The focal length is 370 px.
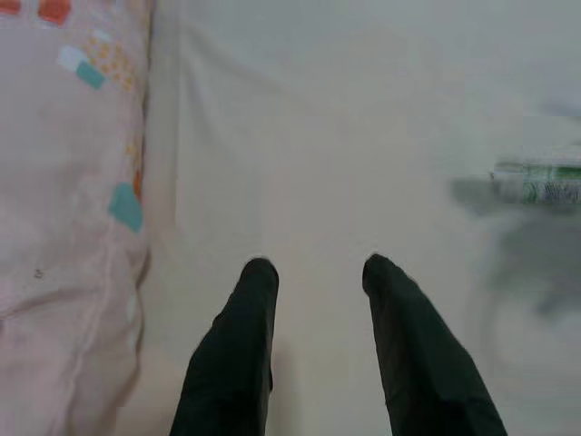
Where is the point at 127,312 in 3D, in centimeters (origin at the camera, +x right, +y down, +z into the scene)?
(-10.8, 6.3, 23.9)

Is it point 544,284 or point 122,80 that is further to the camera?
point 122,80

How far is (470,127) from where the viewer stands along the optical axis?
335mm

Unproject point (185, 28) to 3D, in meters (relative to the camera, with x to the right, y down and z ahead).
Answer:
(-0.157, -0.275, 0.538)

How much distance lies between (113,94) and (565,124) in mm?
394

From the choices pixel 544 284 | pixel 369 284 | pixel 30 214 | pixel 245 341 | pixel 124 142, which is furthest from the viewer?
pixel 124 142

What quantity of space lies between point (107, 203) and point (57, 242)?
0.06 meters

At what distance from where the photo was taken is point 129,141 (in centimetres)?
30.9

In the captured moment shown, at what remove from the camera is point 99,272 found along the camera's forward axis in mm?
218

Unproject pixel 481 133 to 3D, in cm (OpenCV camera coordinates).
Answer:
(16.9, -7.4, 32.8)

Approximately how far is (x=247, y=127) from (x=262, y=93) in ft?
0.19

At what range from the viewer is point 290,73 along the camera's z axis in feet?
1.42

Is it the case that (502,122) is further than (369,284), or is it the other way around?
(502,122)

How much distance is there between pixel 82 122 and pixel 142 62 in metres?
0.17

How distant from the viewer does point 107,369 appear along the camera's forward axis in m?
0.21

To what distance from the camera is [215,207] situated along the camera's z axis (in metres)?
0.33

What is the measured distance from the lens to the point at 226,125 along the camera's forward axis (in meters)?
0.40

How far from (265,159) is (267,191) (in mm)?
41

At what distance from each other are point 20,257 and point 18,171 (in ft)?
0.20

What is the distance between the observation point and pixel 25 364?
0.17 metres

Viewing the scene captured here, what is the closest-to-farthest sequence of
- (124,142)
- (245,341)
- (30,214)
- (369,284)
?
(245,341) < (369,284) < (30,214) < (124,142)

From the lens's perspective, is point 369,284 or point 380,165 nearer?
point 369,284

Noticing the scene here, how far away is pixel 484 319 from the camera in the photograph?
0.785 feet
